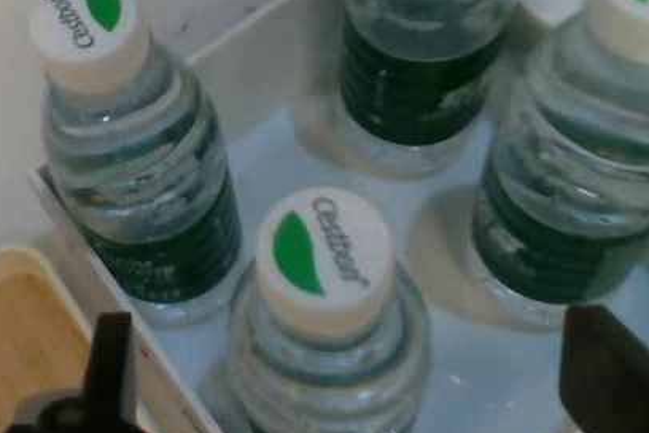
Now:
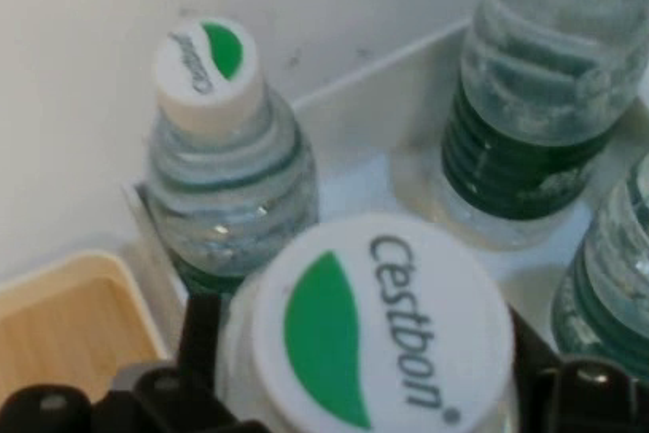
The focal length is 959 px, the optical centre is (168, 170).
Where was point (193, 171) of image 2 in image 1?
[91, 142]
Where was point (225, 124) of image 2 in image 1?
[114, 79]
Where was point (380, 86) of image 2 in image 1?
[270, 34]
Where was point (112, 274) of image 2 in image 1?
[29, 267]
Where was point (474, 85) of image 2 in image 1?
[361, 16]
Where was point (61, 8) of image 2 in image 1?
out of view
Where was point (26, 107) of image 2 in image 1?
out of view
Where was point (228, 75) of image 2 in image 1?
[109, 27]
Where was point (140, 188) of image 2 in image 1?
[43, 171]
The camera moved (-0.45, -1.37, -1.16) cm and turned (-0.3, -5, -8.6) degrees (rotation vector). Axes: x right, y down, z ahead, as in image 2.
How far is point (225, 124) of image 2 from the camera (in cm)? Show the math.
In image 1: (114, 79)
Lens distortion: small
Without the rotation = (114, 79) rotated by (0.3, 5, 8.6) degrees = (212, 73)
Shift in y = 73 − 124 = -51 px
Pixels from centre = 73 − 170 = -97 px
Depth = (focal length × move down − pixels from centre × move ahead) / shift = (959 × (-1.37) − (-97) × (-1.16)) / (-51) = (-1313.83 − 112.52) / (-51) = -1426.35 / (-51) = 28.0 cm
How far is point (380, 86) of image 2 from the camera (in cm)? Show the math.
In image 1: (270, 34)
Lens distortion: small
Without the rotation = (270, 34) rotated by (0.3, 5, 8.6) degrees = (375, 50)
Shift in y = 50 − 86 = -36 px
Pixels from centre = 50 − 170 = -120 px
Depth = (focal length × move down − pixels from centre × move ahead) / shift = (959 × (-1.37) − (-120) × (-1.16)) / (-36) = (-1313.83 − 139.2) / (-36) = -1453.03 / (-36) = 40.4 cm
